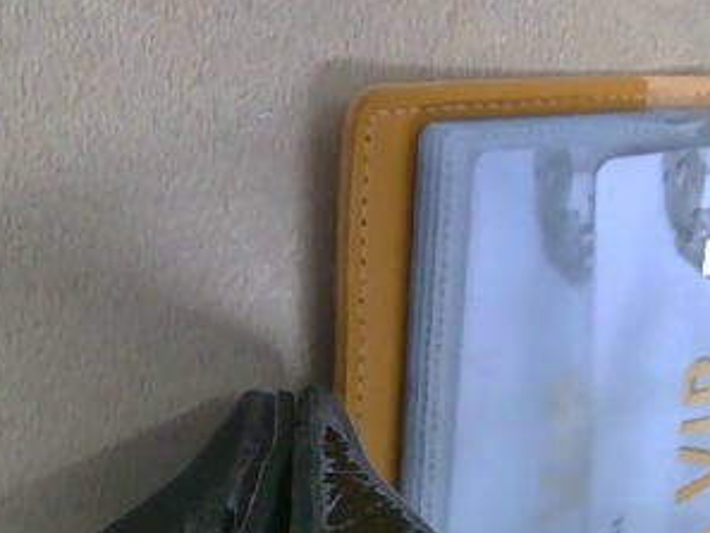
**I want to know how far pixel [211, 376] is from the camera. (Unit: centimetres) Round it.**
Looks like 15 cm.

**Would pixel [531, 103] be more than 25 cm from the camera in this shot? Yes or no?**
No

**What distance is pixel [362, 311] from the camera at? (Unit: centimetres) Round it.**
Maybe 15 cm.

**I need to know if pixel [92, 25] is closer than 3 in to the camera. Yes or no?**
No

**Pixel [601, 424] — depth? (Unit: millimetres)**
168 mm.

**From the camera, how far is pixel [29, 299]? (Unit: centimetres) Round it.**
It's about 13 cm away.

